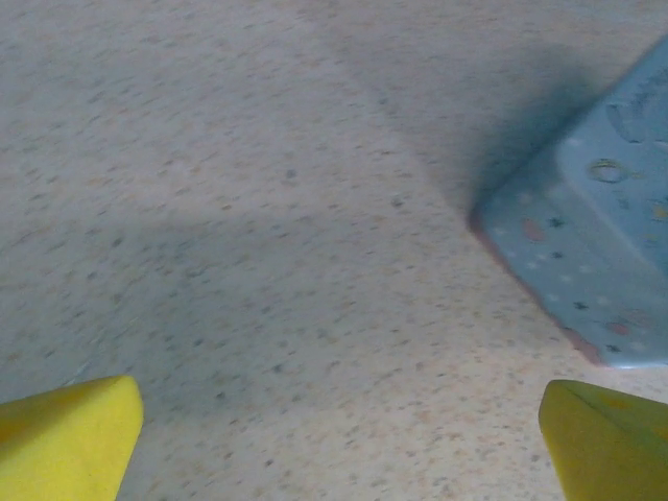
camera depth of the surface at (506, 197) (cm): 21.6
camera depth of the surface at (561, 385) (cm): 8.7
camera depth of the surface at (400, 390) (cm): 20.3
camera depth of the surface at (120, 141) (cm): 20.9
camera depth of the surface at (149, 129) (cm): 21.5
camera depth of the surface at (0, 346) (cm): 16.6
